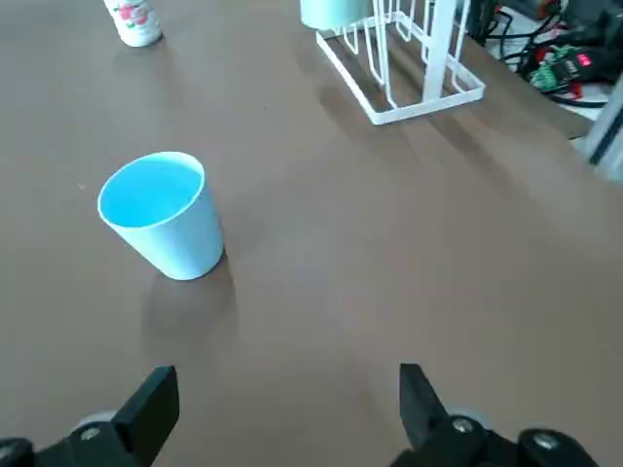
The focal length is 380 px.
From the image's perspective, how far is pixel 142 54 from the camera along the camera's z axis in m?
0.58

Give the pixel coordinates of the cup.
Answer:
[161, 214]

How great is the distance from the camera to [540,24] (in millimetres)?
499

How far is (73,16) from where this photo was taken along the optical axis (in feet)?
2.35

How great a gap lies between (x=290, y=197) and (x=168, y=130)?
19.7 centimetres

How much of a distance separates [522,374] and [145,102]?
0.51m

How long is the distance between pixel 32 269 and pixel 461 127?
17.22 inches

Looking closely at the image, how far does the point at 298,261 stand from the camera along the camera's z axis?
12.29 inches

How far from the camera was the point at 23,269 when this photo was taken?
0.34 meters

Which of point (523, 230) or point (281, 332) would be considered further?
point (523, 230)

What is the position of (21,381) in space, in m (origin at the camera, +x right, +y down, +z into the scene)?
(-0.212, 0.107, 0.273)

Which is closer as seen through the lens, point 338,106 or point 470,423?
point 470,423

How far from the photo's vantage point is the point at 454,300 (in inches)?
10.87

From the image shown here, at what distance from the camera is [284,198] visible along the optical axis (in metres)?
0.36

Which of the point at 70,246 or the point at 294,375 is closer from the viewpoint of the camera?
the point at 294,375

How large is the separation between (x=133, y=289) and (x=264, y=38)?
44.1 centimetres

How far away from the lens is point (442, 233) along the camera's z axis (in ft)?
1.03

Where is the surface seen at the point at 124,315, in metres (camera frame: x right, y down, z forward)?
(-0.150, 0.064, 0.298)
